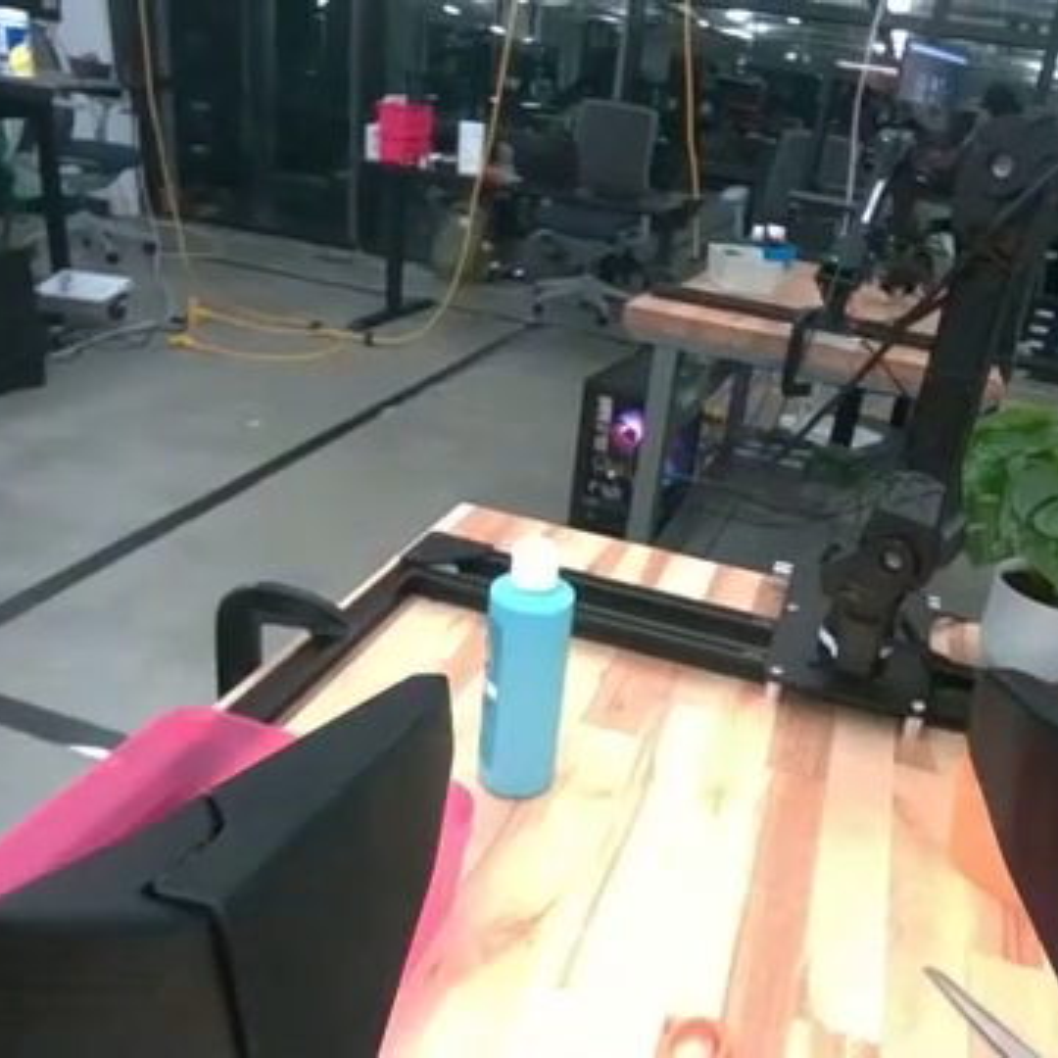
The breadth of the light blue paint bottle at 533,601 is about five centimetres.
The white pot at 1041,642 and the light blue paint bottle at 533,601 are forty-three centimetres apart.
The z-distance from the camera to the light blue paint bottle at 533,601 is fifty-five centimetres.
